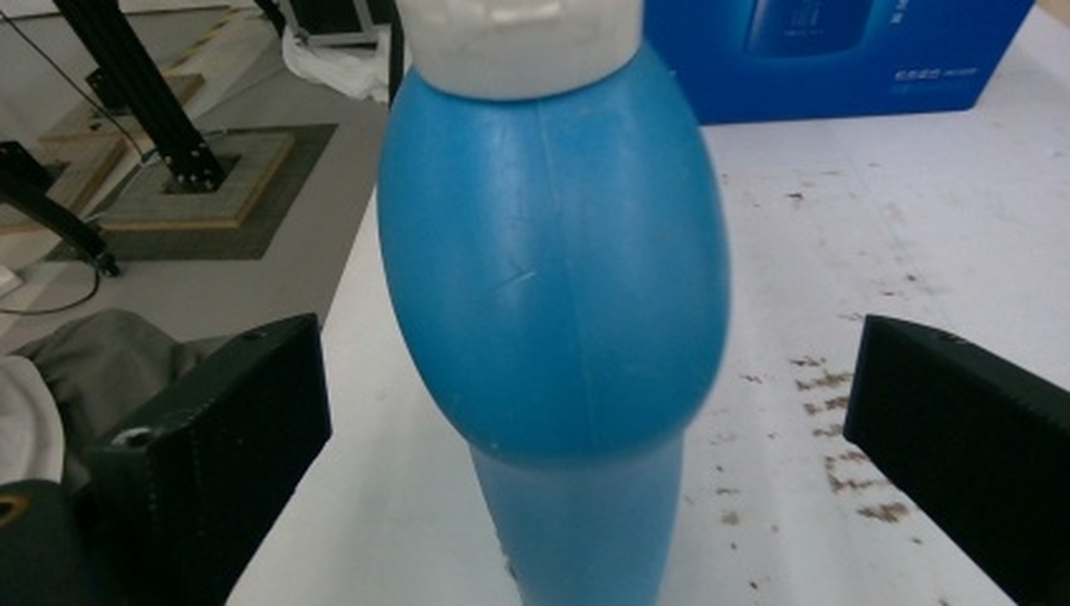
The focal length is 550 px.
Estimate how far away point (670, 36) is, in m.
0.323
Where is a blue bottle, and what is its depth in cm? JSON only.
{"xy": [553, 289], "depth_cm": 6.7}
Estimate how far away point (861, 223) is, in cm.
29.3
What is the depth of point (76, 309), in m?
1.279
